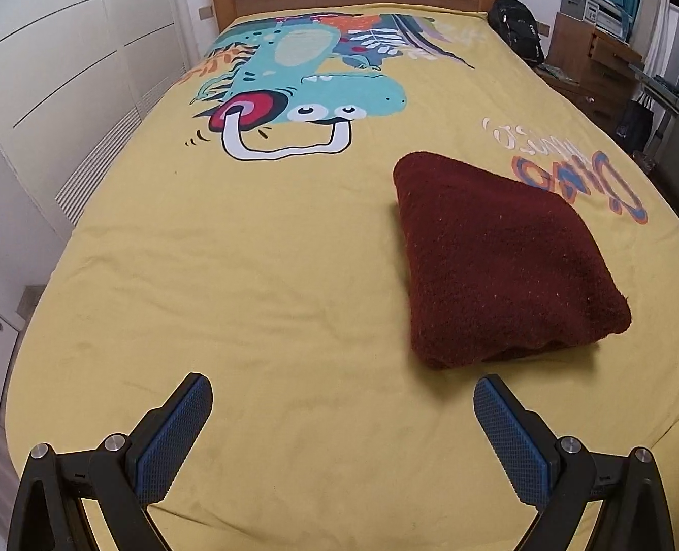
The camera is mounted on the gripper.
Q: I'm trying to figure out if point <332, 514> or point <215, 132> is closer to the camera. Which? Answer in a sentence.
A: In the depth comparison of point <332, 514> and point <215, 132>, the closer one is point <332, 514>.
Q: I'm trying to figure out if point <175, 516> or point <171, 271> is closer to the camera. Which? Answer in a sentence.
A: In the depth comparison of point <175, 516> and point <171, 271>, the closer one is point <175, 516>.
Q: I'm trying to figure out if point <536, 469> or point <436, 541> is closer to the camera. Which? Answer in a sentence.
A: In the depth comparison of point <536, 469> and point <436, 541>, the closer one is point <536, 469>.
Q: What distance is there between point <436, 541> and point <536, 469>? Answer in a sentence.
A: The segment joining point <436, 541> and point <536, 469> has a length of 0.230 metres.
